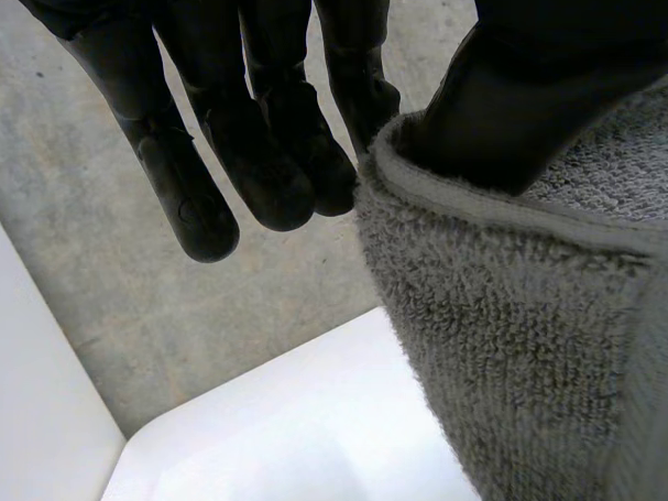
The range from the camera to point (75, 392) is 525 millimeters.
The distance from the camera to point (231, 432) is 478 millimeters.
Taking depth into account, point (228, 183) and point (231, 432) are 317 millimeters apart.
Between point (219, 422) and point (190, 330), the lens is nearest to point (219, 422).
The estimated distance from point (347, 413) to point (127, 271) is 351 millimeters.
